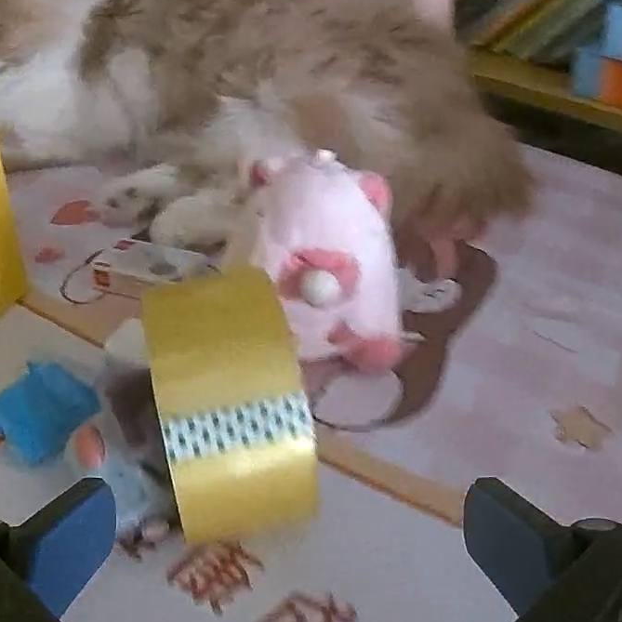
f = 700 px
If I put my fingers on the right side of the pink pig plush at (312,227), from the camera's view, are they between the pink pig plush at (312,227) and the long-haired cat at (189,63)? no
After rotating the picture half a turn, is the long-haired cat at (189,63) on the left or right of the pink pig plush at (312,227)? right
